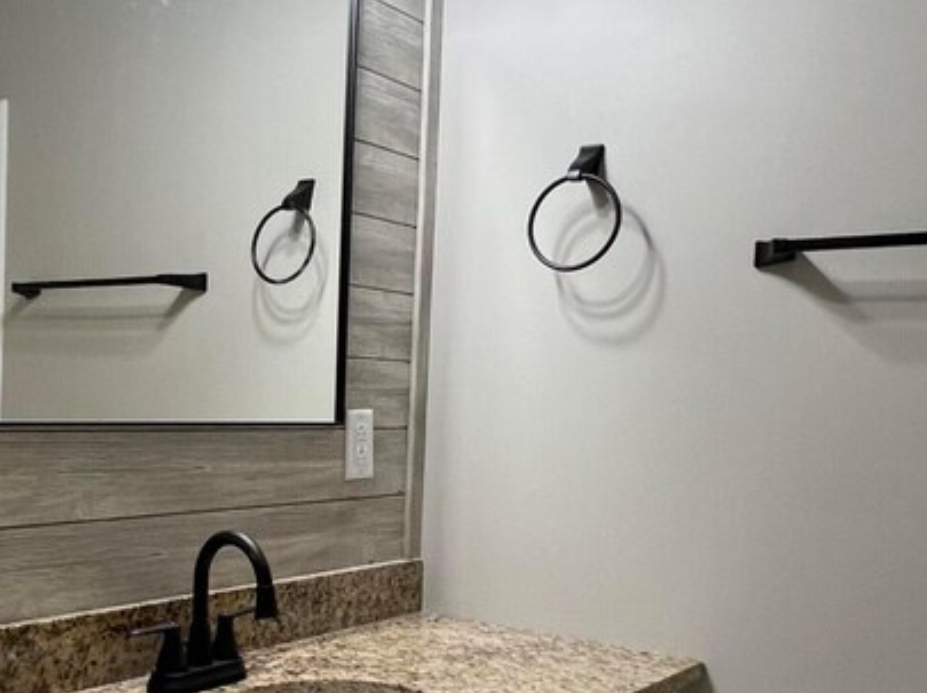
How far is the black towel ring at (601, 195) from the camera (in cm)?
189.5
